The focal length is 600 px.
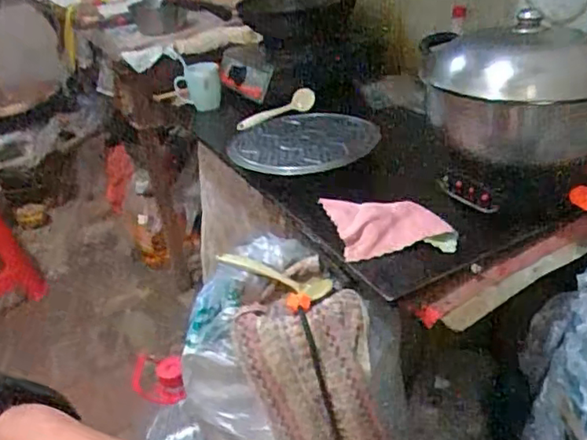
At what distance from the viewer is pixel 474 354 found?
1050 millimetres

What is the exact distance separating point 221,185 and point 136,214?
0.547m

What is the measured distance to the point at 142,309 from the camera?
2130 millimetres

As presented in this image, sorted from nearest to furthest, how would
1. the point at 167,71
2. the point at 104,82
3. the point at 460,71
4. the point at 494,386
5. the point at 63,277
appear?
the point at 460,71 < the point at 494,386 < the point at 167,71 < the point at 104,82 < the point at 63,277

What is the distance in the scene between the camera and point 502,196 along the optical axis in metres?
0.947

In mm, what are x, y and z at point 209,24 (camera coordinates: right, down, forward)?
(-242, -563, 1737)

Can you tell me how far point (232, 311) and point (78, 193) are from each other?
1816mm

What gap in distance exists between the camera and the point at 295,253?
1.029 metres

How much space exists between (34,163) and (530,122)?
2.200 m

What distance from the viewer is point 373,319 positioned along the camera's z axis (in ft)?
2.973

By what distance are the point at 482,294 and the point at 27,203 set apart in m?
2.152

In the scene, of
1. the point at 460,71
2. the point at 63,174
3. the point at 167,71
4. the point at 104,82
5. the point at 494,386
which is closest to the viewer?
the point at 460,71

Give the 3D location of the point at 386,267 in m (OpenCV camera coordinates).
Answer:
(0.140, 0.072, 0.893)

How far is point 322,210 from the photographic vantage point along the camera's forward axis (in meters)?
1.036

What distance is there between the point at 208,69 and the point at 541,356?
39.53 inches

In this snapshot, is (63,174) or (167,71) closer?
(167,71)

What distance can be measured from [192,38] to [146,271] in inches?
32.25

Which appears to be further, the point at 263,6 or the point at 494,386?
the point at 263,6

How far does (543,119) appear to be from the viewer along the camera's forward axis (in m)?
0.831

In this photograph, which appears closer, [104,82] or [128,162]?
[104,82]

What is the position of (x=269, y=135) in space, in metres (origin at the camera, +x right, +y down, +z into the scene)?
(-0.049, -0.177, 1.254)

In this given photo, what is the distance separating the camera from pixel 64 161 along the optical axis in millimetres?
2516

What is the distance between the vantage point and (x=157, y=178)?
81.26 inches
